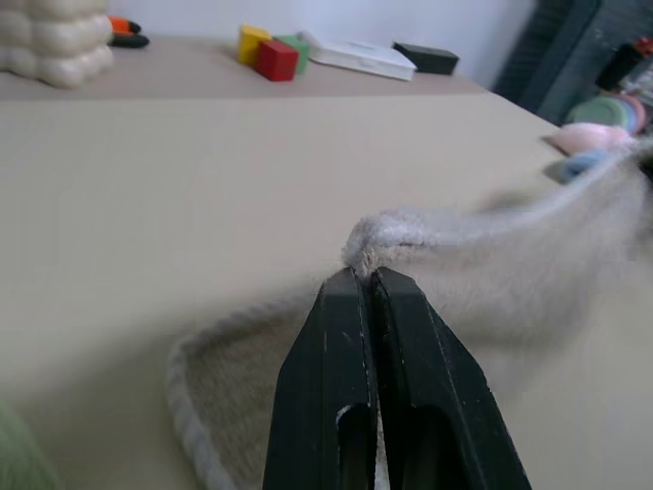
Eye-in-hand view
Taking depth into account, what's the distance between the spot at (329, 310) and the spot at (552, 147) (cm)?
71.7
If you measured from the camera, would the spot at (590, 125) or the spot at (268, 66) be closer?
spot at (268, 66)
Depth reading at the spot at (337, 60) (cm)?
64.3
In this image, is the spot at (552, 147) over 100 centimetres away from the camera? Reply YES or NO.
NO
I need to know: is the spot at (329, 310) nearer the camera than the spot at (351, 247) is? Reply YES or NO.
YES
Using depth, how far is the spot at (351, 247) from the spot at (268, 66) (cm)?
48.1
